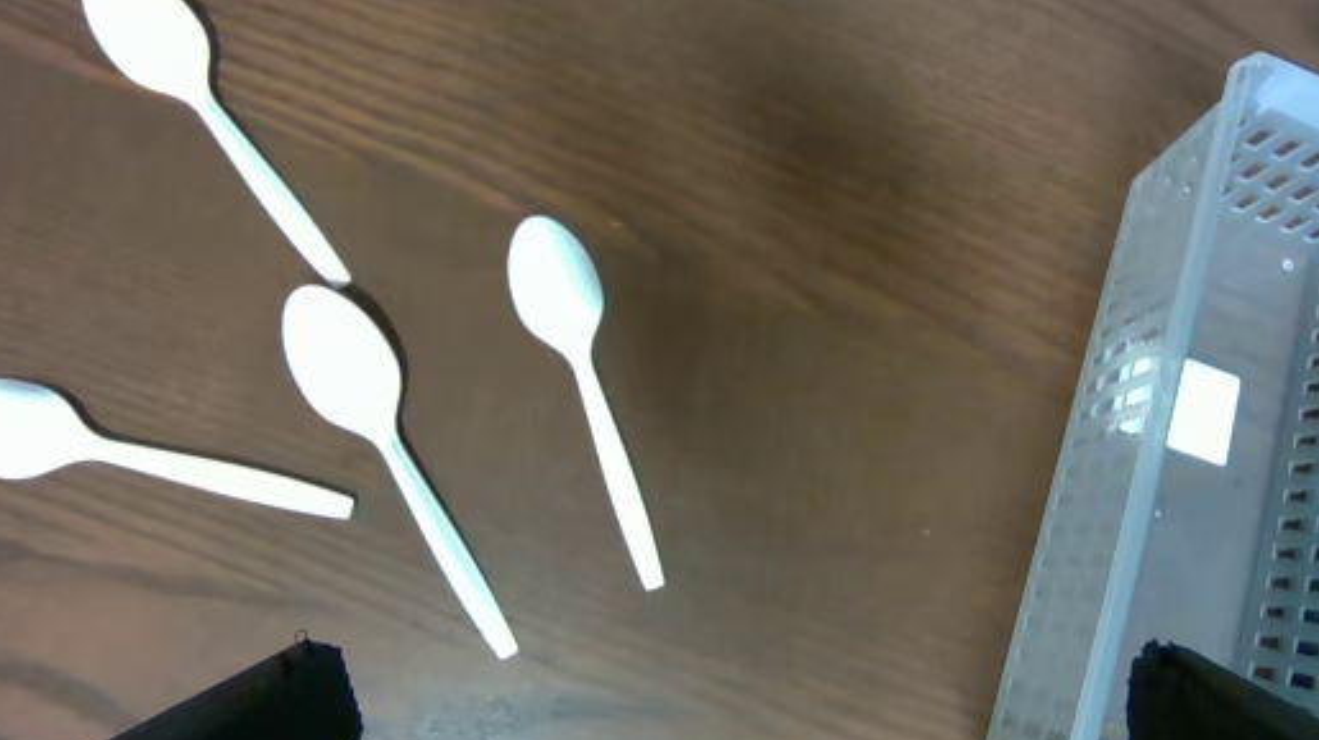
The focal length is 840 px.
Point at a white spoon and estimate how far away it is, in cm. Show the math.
Pixel: (557, 293)
Edges: (531, 217), (655, 587)
Size in pixels = √((655 − 531)² + (587 − 217)²) = 390 px
True size ≈ 16.8 cm
Distance from the camera = focal length × true size ÷ size in pixels = 840 × 16.8 ÷ 390 = 36.2 cm
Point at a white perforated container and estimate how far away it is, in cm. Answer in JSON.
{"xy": [1256, 533], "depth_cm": 38.3}
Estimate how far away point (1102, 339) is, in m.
0.378
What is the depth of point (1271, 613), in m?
0.364
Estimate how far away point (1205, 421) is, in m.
0.390
